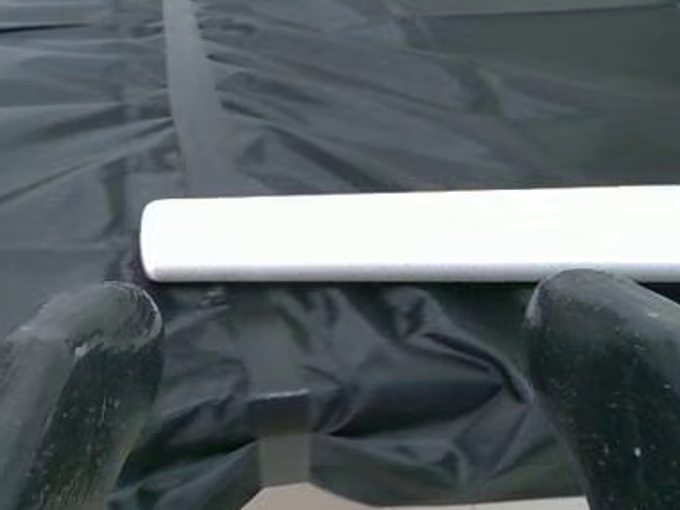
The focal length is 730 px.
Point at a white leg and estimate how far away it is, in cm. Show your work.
Position in the image: (491, 235)
Edge pixels: (493, 190), (493, 281)
Size in pixels = 281 − 190 = 91 px
True size ≈ 2.8 cm
Depth = focal length × true size ÷ size in pixels = 730 × 2.8 ÷ 91 = 22.5 cm
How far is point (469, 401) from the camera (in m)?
0.192
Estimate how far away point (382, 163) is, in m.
0.277
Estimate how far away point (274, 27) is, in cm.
41.5
